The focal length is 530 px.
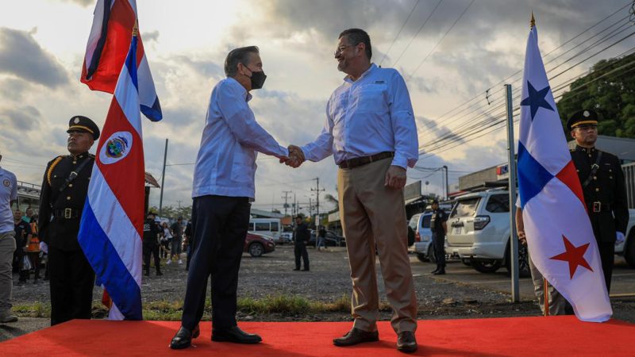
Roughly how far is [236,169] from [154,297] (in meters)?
5.97

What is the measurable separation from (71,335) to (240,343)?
1036 millimetres

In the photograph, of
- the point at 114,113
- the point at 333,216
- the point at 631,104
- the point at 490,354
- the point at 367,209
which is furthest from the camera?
the point at 333,216

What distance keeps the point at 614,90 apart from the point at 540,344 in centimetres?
3376

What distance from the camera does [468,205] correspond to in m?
11.7

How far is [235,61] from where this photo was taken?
3.60m

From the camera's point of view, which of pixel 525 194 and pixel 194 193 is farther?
pixel 525 194

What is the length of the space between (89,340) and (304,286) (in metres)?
7.57

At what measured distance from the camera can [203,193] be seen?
11.0 ft

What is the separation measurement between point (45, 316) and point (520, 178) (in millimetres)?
5535

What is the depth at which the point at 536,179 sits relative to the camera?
4.42 meters

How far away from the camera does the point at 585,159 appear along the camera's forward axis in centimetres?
459

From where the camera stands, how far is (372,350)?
302 centimetres

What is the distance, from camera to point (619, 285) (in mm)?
8750

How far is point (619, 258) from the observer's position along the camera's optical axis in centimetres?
1591

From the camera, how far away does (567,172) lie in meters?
4.32

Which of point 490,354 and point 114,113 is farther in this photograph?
point 114,113

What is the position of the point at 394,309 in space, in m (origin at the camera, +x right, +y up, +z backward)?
(0.47, -0.80, -3.24)

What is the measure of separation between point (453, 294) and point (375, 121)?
5.66 meters

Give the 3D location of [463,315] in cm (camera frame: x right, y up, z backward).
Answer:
(173, -161, -621)

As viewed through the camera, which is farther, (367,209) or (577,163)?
(577,163)

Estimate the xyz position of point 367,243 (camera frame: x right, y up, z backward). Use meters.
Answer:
(0.34, -0.44, -3.53)

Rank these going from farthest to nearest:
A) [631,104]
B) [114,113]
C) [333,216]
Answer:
[333,216] > [631,104] > [114,113]
